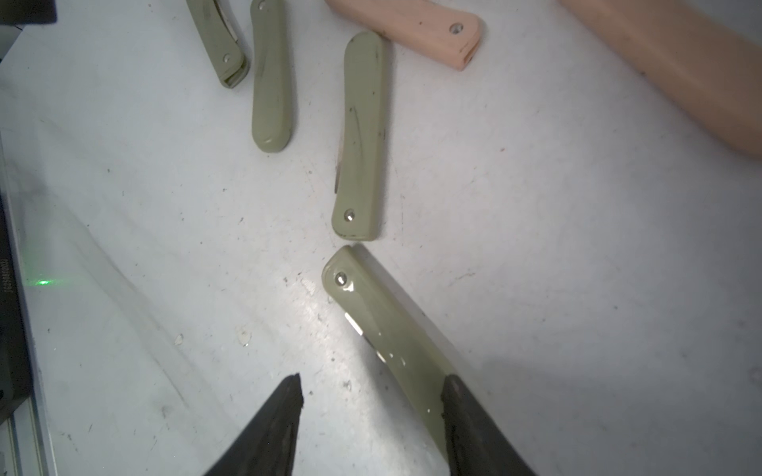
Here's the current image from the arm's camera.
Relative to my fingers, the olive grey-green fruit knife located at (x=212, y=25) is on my left.
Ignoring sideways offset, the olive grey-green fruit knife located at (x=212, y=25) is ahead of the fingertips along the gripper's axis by 0.152 m.
